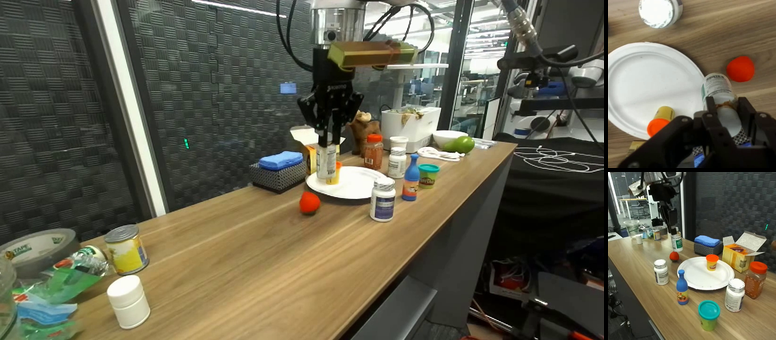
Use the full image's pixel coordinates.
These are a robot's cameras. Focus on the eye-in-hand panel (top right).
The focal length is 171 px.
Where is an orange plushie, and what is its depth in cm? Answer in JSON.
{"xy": [741, 69], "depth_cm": 27.8}
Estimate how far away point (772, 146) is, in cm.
8.9
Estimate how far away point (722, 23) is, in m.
0.277
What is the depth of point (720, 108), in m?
0.165
